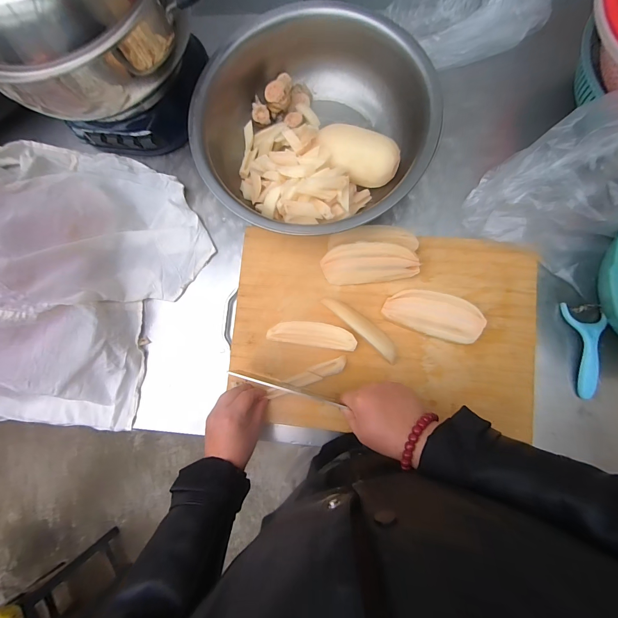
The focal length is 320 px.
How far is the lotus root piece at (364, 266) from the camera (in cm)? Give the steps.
Edges: (321, 267), (418, 257)
Real span ~ 15.1 cm
Span in the image = sqrt((418 - 321)**2 + (267 - 257)**2) = 98 px
Depth = focal length * real span / span in the image = 320 * 15.1 / 98 = 49.3 cm
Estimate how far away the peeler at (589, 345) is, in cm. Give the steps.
Edges: (566, 303), (585, 400)
Real span ~ 15.3 cm
Span in the image = sqrt((585 - 566)**2 + (400 - 303)**2) = 99 px
Depth = focal length * real span / span in the image = 320 * 15.3 / 99 = 49.5 cm
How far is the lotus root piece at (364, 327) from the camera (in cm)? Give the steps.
Edges: (324, 298), (395, 361)
Real span ~ 14.9 cm
Span in the image = sqrt((395 - 324)**2 + (361 - 298)**2) = 95 px
Depth = focal length * real span / span in the image = 320 * 14.9 / 95 = 50.2 cm
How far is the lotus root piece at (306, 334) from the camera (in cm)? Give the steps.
Edges: (268, 329), (357, 341)
Real span ~ 14.4 cm
Span in the image = sqrt((357 - 268)**2 + (341 - 329)**2) = 90 px
Depth = focal length * real span / span in the image = 320 * 14.4 / 90 = 51.2 cm
